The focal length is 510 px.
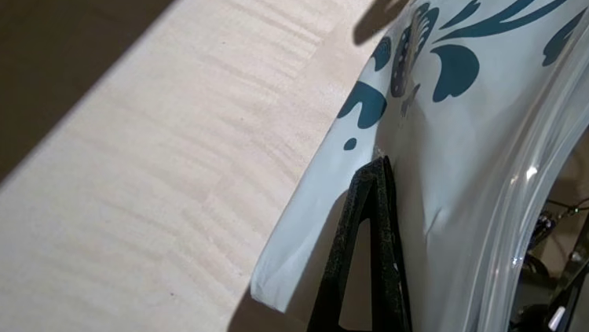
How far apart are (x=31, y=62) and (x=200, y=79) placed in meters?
0.080

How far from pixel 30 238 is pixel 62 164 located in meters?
0.037

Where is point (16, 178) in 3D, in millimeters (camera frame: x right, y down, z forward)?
(-125, 6, 245)

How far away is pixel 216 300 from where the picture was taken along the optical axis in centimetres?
23.8

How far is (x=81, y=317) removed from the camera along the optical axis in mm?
226

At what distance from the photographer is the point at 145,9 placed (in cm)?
29.0

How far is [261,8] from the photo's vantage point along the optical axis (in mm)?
303

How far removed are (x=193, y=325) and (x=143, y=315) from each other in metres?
0.022

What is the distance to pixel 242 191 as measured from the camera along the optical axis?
260 millimetres

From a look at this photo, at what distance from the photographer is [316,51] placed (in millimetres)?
299

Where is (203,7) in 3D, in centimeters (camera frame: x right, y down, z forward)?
(-5.0, -8.8, 29.7)

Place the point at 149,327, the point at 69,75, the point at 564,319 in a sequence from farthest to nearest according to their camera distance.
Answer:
the point at 564,319 → the point at 69,75 → the point at 149,327

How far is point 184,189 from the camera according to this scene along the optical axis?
25.5 centimetres

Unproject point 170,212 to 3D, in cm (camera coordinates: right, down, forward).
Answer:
(-5.9, 2.2, 25.0)

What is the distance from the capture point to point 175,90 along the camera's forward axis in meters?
0.275

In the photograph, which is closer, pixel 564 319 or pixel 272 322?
pixel 272 322

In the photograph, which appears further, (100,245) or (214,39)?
(214,39)

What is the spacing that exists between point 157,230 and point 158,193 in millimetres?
18

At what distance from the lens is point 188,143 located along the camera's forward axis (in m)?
0.265

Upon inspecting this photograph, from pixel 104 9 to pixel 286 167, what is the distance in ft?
0.421

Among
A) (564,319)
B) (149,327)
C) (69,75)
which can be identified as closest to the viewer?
(149,327)

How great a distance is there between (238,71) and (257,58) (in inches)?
0.55

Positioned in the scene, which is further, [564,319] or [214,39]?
[564,319]
